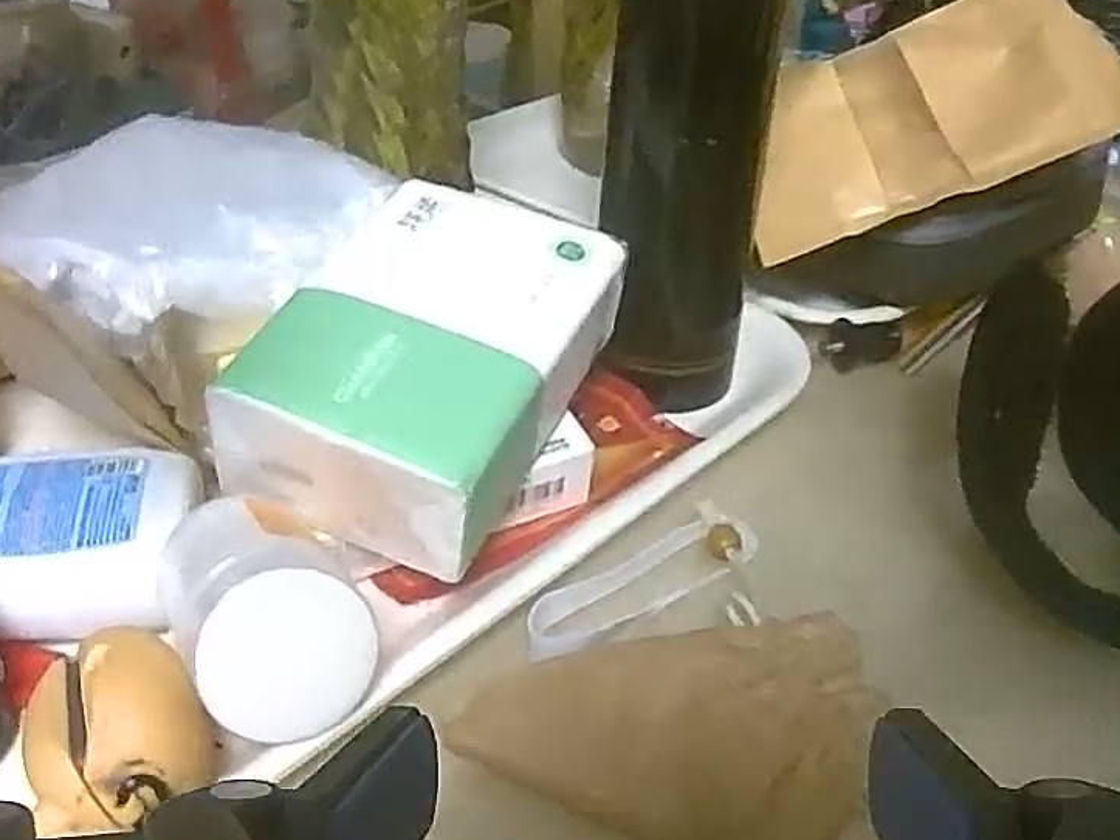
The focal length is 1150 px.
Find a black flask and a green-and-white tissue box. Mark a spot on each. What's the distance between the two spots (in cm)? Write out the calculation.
Black flask: pixel (700, 120), depth ≈ 42.1 cm
Green-and-white tissue box: pixel (419, 383), depth ≈ 34.3 cm
Difference in the image plane ≈ 13.8 cm
Depth difference = 42.1 − 34.3 = 7.8 cm
Straight-line distance = √(difference in the image plane² + depth difference²) = √(13.8² + 7.8²) = 15.9 cm
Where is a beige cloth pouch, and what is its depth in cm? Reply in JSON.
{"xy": [682, 755], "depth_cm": 32.5}
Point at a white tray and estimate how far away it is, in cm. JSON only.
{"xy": [775, 368], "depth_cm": 50.4}
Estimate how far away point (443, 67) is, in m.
0.48
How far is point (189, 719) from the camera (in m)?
0.28
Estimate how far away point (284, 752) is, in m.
0.31
